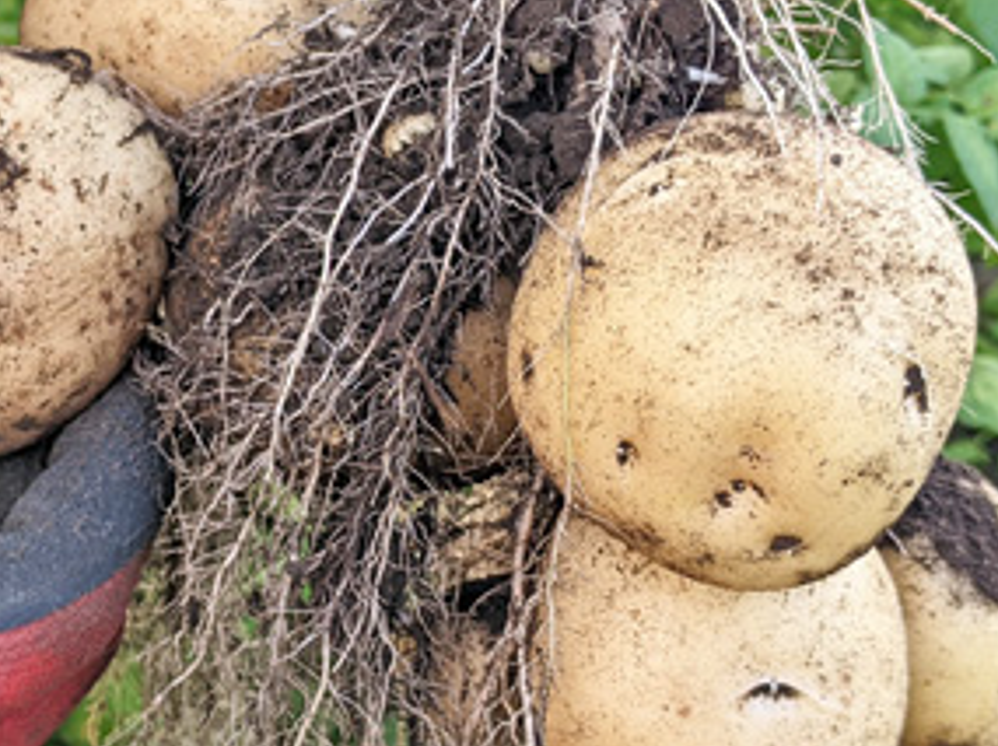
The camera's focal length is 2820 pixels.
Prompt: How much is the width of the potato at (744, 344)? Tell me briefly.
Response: 0.079 m, roughly.

